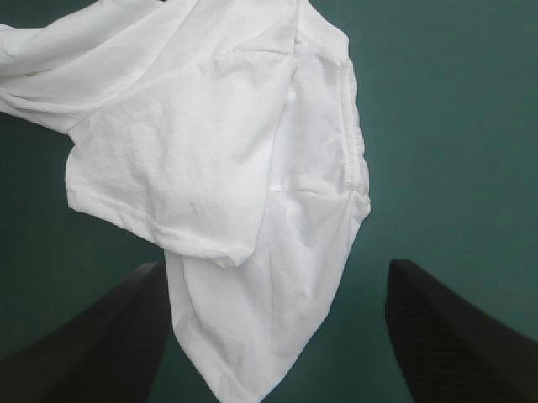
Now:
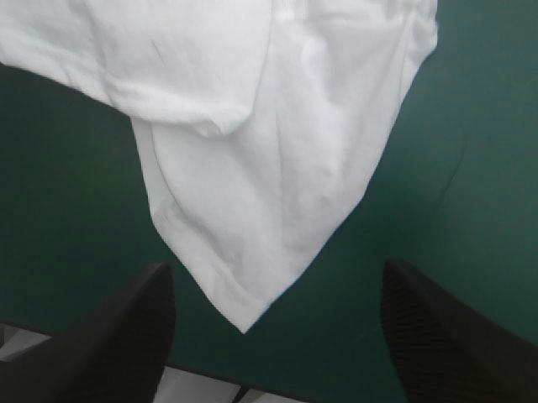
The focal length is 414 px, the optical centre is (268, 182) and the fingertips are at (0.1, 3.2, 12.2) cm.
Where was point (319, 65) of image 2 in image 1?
[297, 220]
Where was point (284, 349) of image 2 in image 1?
out of view
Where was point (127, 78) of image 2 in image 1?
[170, 225]
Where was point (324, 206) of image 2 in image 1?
[301, 321]
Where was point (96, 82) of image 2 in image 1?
[144, 226]
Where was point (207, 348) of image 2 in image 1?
out of view
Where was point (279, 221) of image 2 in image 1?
[268, 332]
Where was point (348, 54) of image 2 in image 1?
[315, 215]
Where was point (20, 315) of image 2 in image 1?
out of view
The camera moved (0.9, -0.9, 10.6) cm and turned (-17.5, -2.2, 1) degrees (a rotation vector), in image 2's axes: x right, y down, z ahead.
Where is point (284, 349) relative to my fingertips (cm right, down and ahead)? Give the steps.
Same point in image 1: out of view, so can't triangulate
Depth by eye ≈ 23.2 cm
Right of the camera = (x − centre x) × depth / focal length = (284 − 268) × 23.2 / 414 = 0.9 cm
Down from the camera = (y − centre y) × depth / focal length = (349 − 182) × 23.2 / 414 = 9.4 cm
From the fingertips = (right, down, depth) − fingertips = (0.9, 9.4, 23.2) − (0.1, 3.2, 12.2) = (0.8, 6.2, 11.0) cm
If I closed now, would that point be between the fingertips? no
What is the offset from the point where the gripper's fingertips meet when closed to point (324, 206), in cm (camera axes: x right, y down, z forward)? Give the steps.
Same point in image 1: (301, 321)
Lens distortion: small, but the shift is too small to rely on once the turn is undone
Depth by eye ≈ 22.2 cm
Right of the camera = (x − centre x) × depth / focal length = (324 − 268) × 22.2 / 414 = 3.0 cm
Down from the camera = (y − centre y) × depth / focal length = (206 − 182) × 22.2 / 414 = 1.3 cm
From the fingertips = (right, down, depth) − fingertips = (3.0, 1.3, 22.2) − (0.1, 3.2, 12.2) = (2.9, -1.9, 10.0) cm
If I closed now, would that point be between the fingertips? no
